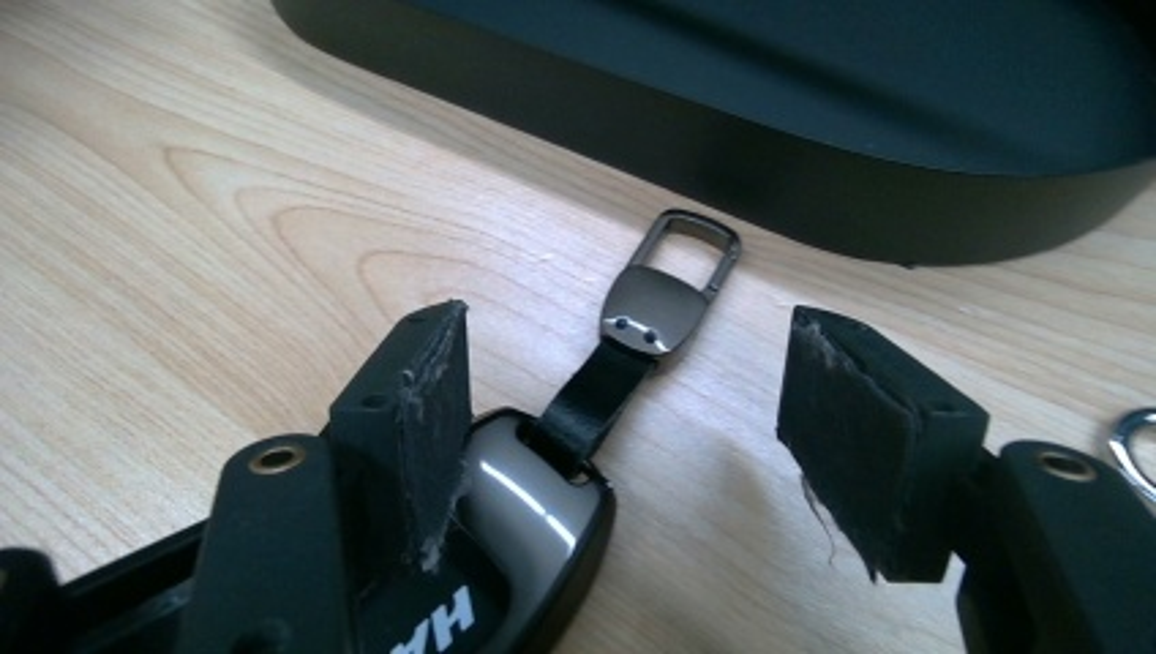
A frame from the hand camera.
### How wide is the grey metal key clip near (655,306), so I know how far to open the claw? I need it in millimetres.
20 millimetres

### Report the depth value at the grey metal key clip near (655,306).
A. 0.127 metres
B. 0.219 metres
A.

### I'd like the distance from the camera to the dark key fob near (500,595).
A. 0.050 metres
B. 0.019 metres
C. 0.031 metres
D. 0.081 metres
D.

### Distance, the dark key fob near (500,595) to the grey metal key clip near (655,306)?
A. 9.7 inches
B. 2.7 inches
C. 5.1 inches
B.

